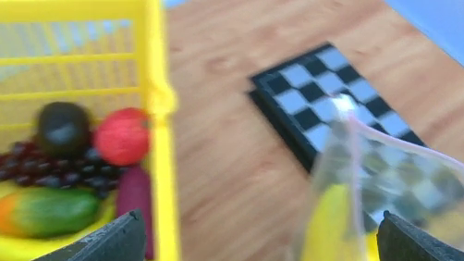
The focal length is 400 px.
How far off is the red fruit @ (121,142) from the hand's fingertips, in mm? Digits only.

345

